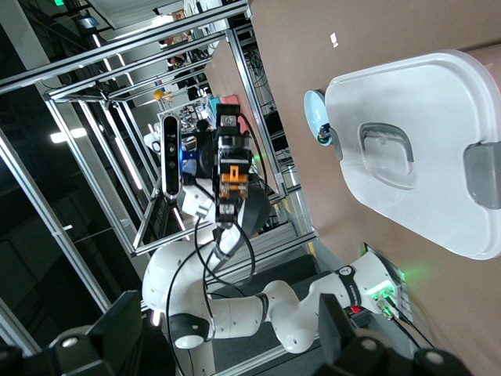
[request] What planar move lines the claw up with the switch @ x=228, y=177, no forward motion? Answer in a sentence.
[reply] Move 1.7 cm to the left and 4.9 cm up.
[request] Estimate how far from the lens the switch @ x=228, y=177 is. Answer in a sentence.
[reply] It's 38.4 cm away.
